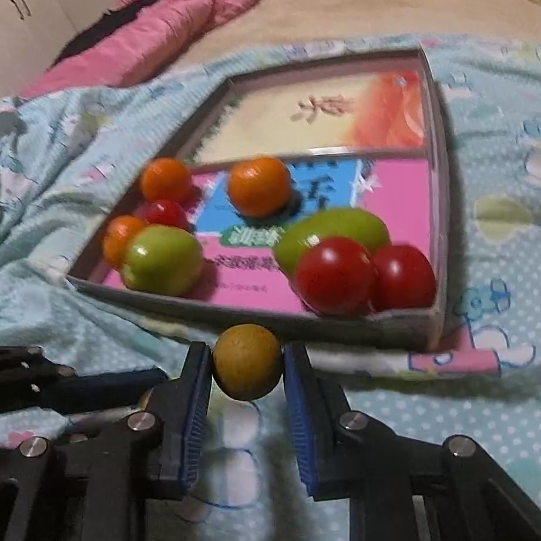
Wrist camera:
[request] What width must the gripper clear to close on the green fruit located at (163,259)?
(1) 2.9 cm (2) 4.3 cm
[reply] 2
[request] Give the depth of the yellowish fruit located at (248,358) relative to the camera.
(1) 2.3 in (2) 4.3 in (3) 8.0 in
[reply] 2
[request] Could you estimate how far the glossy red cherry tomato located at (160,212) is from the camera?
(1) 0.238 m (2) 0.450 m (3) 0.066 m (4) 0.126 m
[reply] 1
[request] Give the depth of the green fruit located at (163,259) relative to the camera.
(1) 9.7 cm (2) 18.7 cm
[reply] 2
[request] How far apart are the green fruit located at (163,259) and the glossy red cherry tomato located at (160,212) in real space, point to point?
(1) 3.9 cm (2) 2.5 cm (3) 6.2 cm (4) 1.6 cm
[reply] 3
